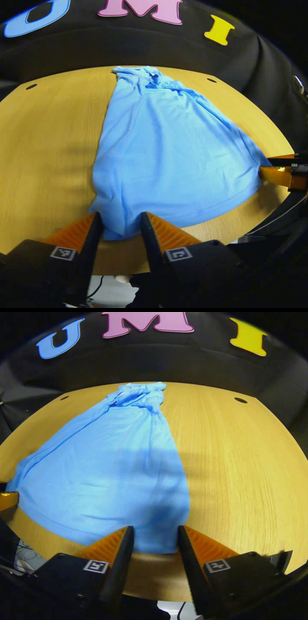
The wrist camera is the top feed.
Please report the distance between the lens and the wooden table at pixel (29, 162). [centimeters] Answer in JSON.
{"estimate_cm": 15.2}
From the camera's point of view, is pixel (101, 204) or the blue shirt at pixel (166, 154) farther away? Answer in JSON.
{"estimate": "blue shirt at pixel (166, 154)"}
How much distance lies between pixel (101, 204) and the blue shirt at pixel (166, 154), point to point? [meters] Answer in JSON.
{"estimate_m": 0.121}
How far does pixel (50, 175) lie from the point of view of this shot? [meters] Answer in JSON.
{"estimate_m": 0.150}
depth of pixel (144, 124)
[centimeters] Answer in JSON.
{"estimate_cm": 23.9}
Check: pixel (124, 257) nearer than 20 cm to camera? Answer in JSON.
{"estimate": true}
